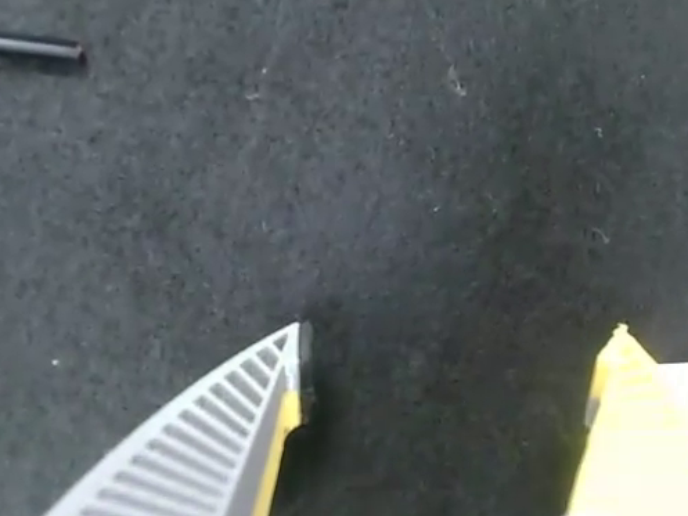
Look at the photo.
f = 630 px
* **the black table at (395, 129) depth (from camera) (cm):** 15
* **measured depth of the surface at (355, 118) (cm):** 15
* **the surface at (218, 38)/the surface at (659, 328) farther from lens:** surface at (659, 328)
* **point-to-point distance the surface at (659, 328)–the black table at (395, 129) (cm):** 9
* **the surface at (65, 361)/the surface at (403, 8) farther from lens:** surface at (403, 8)
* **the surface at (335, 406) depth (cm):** 14
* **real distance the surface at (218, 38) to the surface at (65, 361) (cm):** 8
